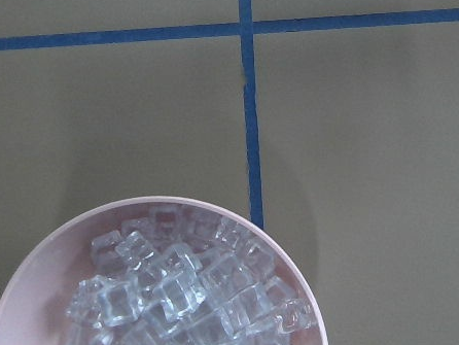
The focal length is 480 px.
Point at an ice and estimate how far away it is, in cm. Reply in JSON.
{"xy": [119, 302], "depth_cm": 30.6}
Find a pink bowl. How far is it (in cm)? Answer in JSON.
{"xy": [29, 319], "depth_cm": 30.8}
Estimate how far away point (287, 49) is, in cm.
38.2
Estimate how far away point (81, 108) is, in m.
0.381
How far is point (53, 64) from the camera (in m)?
0.382
